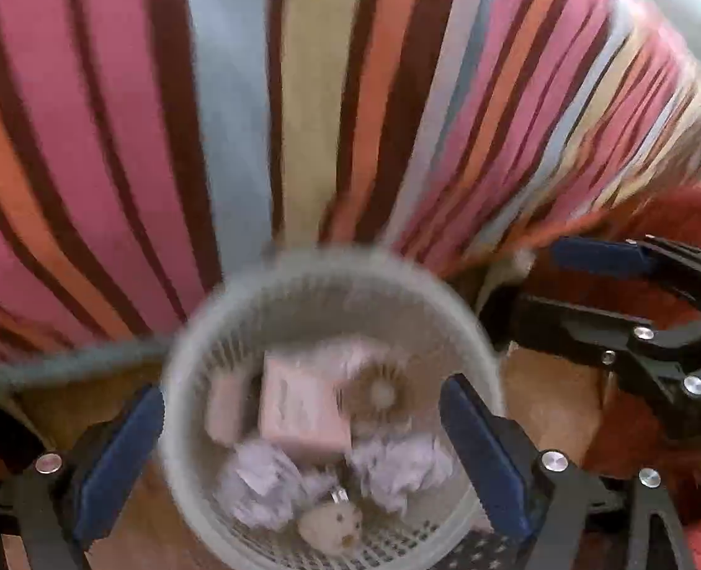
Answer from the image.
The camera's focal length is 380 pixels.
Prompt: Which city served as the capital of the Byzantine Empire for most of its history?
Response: Constantinople served as the capital of the Byzantine Empire for most of its history.

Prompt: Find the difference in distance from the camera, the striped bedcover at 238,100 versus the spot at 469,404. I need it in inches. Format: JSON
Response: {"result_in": 1.6}

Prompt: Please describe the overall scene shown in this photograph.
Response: A pale basket holding a pink box, crumpled white material and other small items stands beneath a multicoloured striped fabric. Dark mechanical grippers with blue pads are visible at the lower left and on the right. Parts of the image are blurred.

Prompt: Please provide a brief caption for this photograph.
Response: Robot grippers near a basket of assorted items

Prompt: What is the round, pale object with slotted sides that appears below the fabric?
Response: It is a basket with an open top.

